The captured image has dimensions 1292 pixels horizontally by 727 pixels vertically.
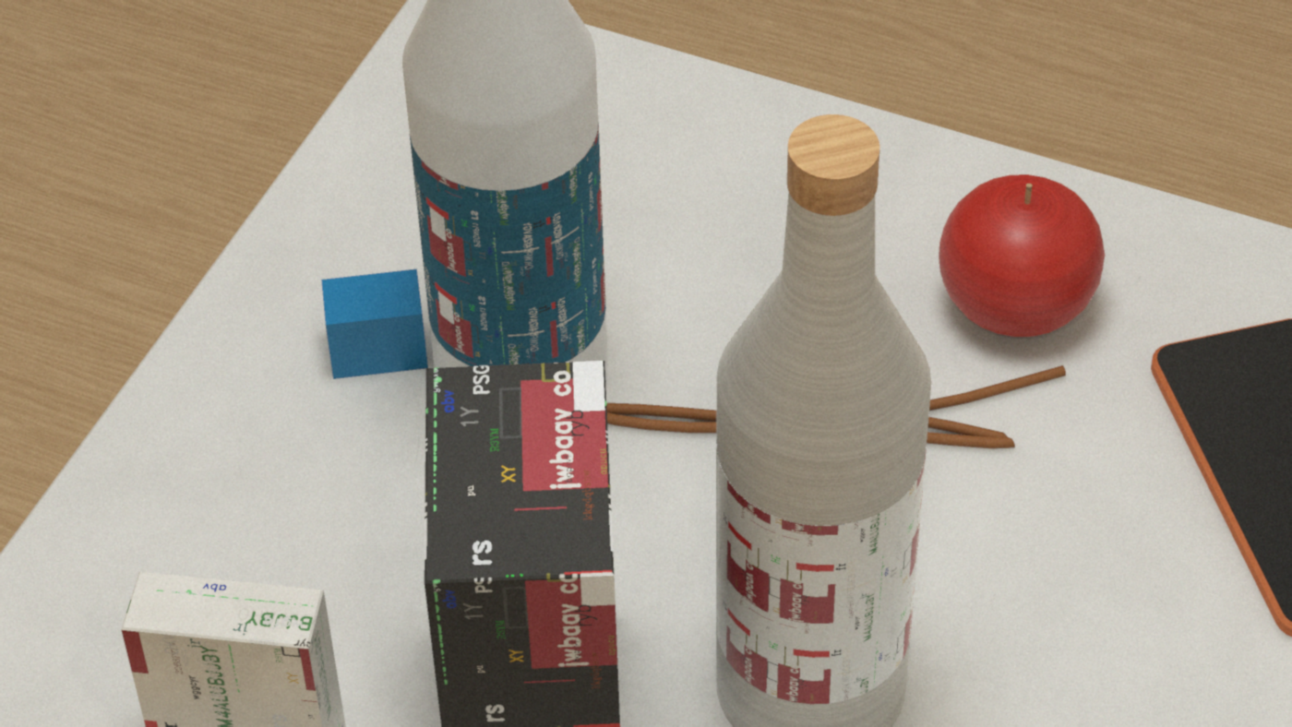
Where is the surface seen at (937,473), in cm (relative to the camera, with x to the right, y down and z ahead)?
(12.4, 4.7, 126.7)

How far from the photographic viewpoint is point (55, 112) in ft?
7.67

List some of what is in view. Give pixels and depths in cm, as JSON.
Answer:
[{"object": "block", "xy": [375, 324], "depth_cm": 128.6}]

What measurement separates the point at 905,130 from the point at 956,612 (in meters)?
0.28

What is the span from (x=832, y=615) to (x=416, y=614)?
8.04 inches

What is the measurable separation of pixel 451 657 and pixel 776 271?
33.9 cm

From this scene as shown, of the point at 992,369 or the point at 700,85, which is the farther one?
the point at 700,85

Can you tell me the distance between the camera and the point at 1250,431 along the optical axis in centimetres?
126.9

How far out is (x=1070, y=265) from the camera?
127.4 cm

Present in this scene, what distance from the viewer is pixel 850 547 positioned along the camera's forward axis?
1071mm

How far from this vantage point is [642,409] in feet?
4.23

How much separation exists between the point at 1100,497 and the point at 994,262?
11.0 centimetres

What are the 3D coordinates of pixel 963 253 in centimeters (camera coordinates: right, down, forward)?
(13.6, -4.7, 128.3)

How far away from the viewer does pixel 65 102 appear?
2.35 m

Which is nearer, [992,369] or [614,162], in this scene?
[992,369]

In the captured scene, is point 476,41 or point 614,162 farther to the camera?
point 614,162

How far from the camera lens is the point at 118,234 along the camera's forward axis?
2249 millimetres

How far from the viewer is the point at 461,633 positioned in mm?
1059
